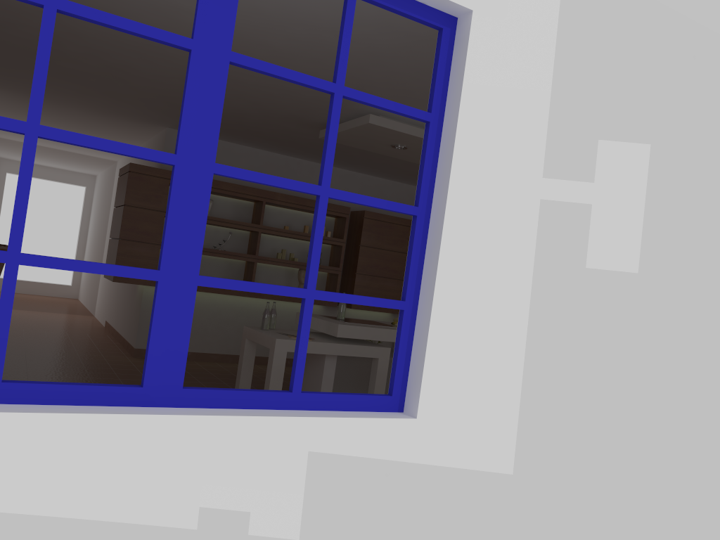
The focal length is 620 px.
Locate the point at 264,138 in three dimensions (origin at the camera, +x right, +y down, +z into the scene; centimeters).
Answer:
(-101, -139, 657)

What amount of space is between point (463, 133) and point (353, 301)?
70 centimetres

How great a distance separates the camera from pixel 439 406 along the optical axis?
7.19ft

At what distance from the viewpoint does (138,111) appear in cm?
613

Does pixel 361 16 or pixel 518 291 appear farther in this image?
pixel 361 16

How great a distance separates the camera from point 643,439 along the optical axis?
9.01 ft

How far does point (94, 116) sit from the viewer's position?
21.9 ft

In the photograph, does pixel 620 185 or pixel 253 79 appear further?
pixel 253 79

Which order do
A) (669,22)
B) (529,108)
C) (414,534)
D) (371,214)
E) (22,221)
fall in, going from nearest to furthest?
(22,221), (414,534), (529,108), (669,22), (371,214)

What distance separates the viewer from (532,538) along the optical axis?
2448mm

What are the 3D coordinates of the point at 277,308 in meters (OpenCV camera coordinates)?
(-0.99, 0.46, 7.44)

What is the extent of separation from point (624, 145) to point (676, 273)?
65 cm

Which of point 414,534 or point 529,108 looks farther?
point 529,108

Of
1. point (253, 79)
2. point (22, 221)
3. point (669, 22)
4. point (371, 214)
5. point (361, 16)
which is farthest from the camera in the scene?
point (371, 214)

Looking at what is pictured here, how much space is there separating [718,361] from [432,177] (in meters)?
1.82

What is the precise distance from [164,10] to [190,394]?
2520 millimetres

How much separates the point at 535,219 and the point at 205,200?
124 cm

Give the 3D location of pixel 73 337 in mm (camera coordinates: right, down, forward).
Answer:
(-3421, 810, 7446)

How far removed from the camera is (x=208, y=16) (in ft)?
5.95

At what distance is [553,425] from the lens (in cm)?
247

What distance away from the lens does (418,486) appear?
2.17 m

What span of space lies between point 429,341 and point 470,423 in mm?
366

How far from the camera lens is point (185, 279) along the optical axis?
182cm
